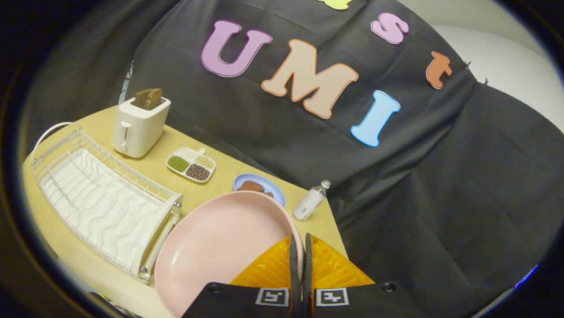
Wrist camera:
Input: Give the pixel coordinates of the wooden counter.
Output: (220, 171)
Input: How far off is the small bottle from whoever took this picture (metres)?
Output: 0.628
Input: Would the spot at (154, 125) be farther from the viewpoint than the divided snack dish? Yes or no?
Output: No
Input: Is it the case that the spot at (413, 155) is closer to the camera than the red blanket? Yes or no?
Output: Not in the image
